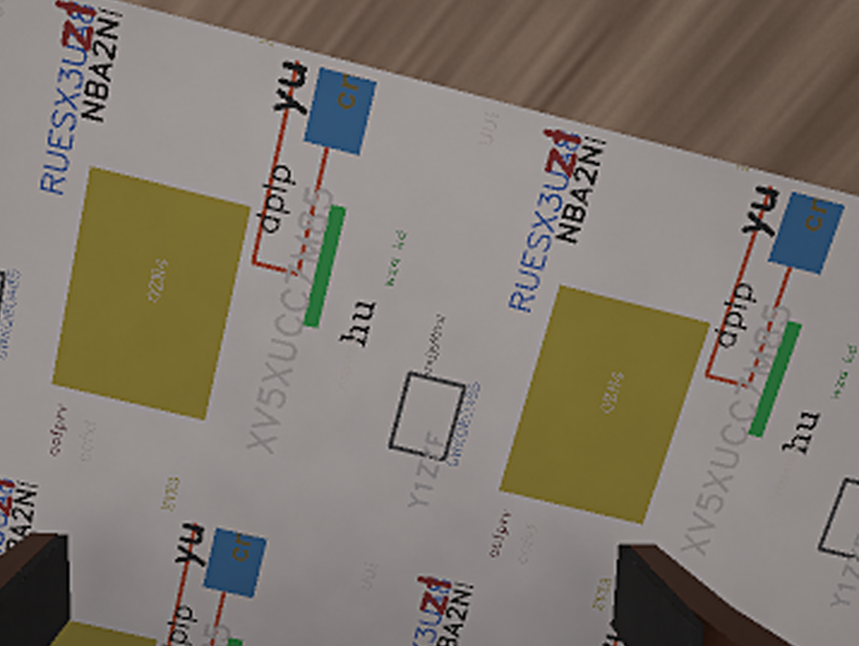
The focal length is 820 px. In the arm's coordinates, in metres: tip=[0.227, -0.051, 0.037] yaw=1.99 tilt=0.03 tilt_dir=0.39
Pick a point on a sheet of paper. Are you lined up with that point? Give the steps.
Sheet of paper: at (351, 411)
Spot straight below the gripper: (345, 505)
Offset right in the picture ~ 0.001 m
Offset up in the picture ~ 0.024 m
Picture right, in the arm's axes = (cos(yaw), sin(yaw)) = (cos(1.99), sin(1.99)) = (-0.407, 0.913)
Picture up, in the arm's axes = (-sin(yaw), cos(yaw)) = (-0.913, -0.407)
Move = offset right * picture right + offset up * picture up = 0.001 * (-0.407, 0.913) + 0.024 * (-0.913, -0.407) = (-0.022, -0.009) m
Goal = tip + move = (0.227, -0.051) + (-0.022, -0.009) = (0.205, -0.060) m
Length of the move = sqrt((-0.022)**2 + (-0.009)**2) = 0.024 m
Lined up (within 0.02 m)? 0.024 >= 0.02, so no
